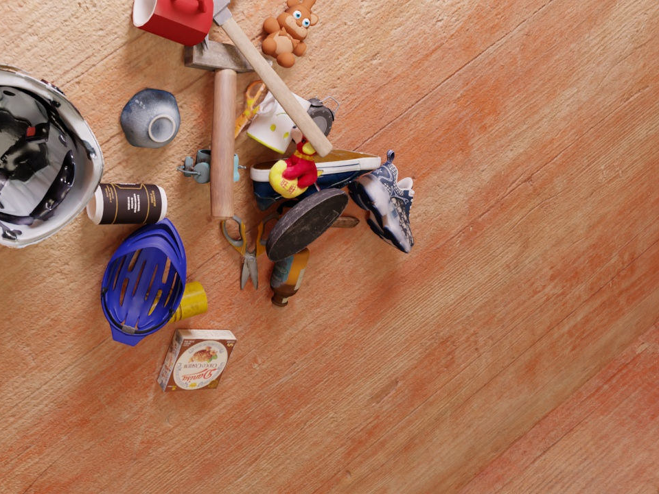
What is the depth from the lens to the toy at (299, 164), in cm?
116.9
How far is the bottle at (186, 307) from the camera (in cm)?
127.6
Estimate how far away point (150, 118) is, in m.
1.045
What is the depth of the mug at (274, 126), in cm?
117.3
